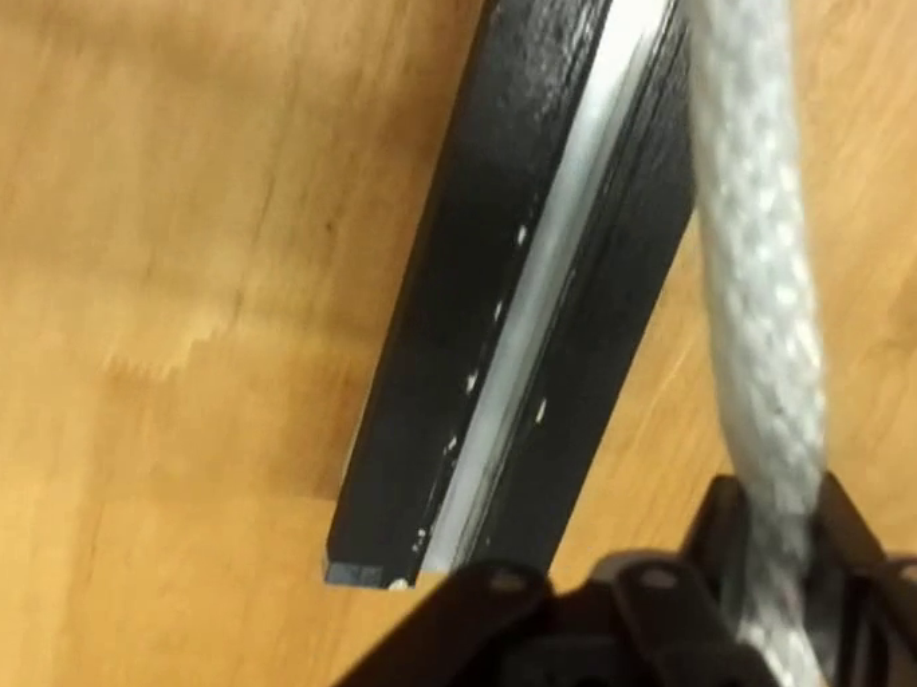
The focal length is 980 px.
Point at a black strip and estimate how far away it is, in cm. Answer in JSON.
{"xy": [475, 216], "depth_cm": 24.8}
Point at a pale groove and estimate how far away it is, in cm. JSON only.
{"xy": [532, 310], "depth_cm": 26.5}
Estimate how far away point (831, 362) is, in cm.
37.2
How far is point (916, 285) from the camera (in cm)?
36.6
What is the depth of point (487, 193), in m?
0.246
